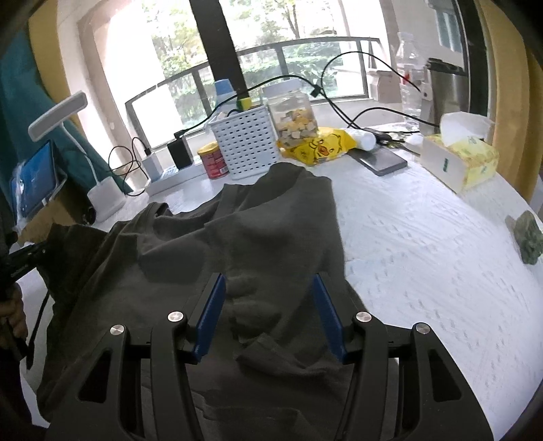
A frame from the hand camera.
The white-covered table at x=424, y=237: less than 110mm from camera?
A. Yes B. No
B
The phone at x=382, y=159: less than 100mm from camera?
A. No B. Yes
A
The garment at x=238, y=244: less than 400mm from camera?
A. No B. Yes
B
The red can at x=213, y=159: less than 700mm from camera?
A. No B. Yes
B
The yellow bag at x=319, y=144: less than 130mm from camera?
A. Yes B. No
B
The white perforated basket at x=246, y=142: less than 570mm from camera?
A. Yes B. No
A
